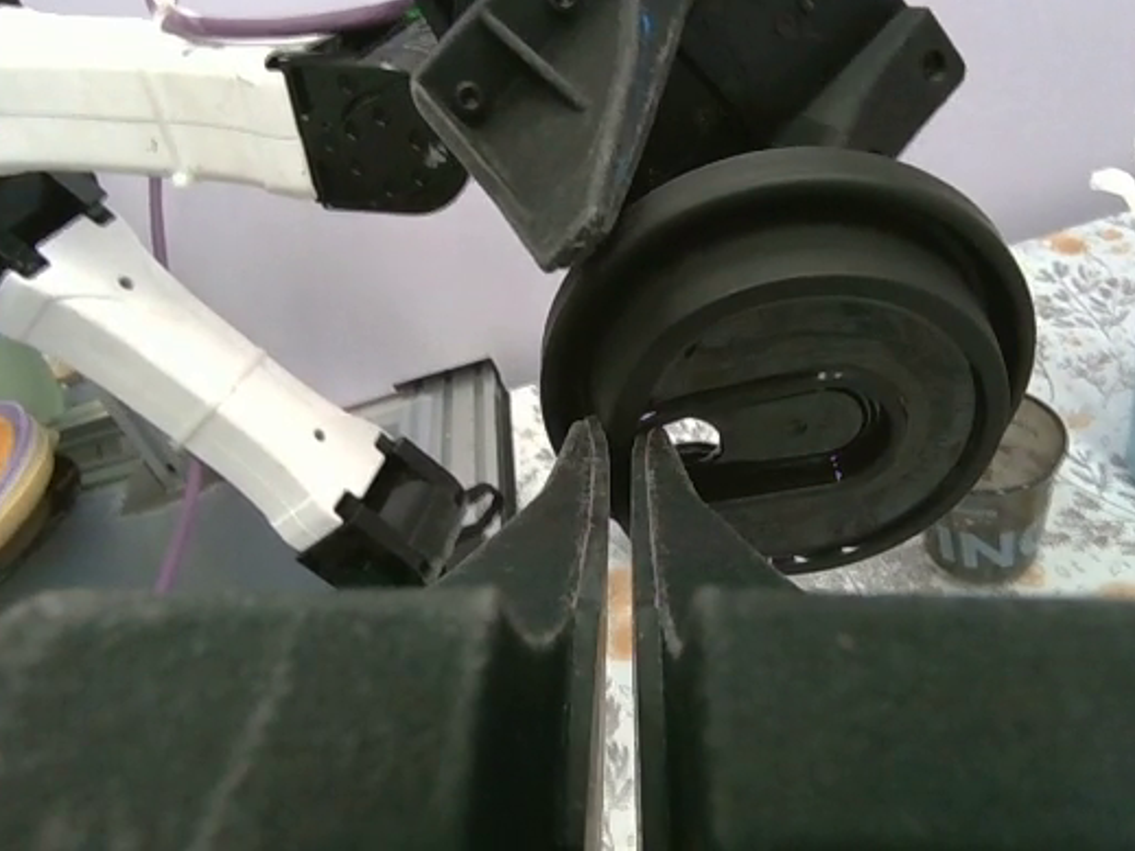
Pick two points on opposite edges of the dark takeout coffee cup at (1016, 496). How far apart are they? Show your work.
True size ≈ 10.2 cm
Edges: (958, 576), (1065, 430)
Size in pixels = √((1065 - 958)² + (576 - 430)²) = 181 px
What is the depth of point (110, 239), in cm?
41.5
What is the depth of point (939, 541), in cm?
48.3
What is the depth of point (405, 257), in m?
0.742
